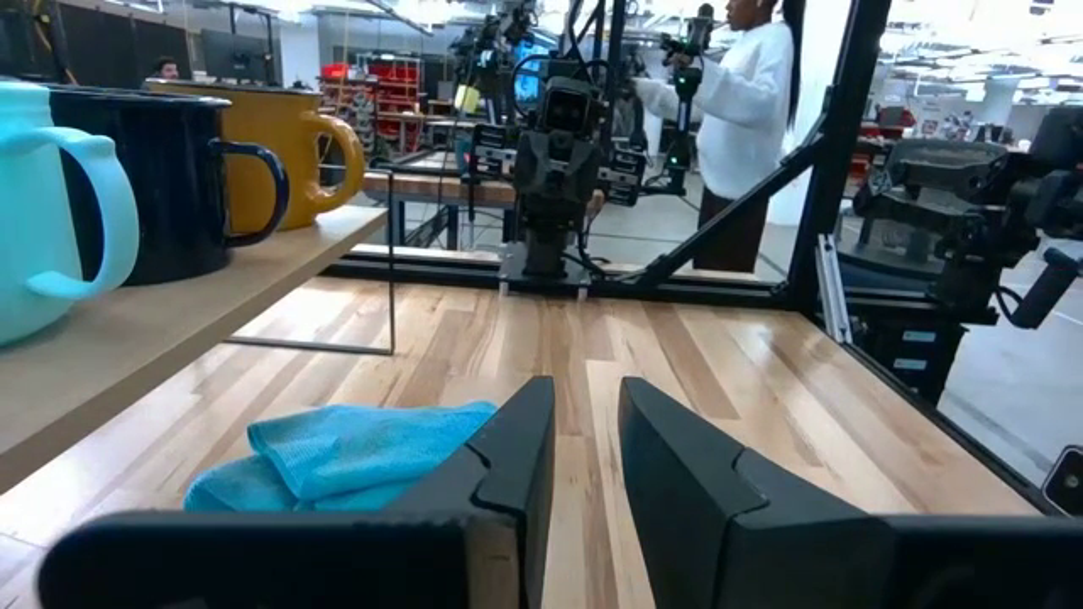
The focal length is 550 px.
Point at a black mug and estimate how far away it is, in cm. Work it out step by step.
Pixel: (163, 127)
Opposite edges: (146, 92), (223, 267)
Span in pixels = √((223 − 146)² + (267 − 92)²) = 191 px
Real span ≈ 9.3 cm
Distance from the camera = focal length × real span / span in pixels = 550 × 9.3 / 191 = 26.8 cm
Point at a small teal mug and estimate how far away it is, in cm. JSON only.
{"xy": [39, 251], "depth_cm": 19.1}
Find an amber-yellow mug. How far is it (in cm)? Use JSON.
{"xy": [273, 117], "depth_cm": 35.9}
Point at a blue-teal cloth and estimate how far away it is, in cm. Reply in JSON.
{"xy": [344, 455], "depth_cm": 32.2}
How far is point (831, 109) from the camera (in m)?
0.683
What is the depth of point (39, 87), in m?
0.197
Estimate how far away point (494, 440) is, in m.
0.077
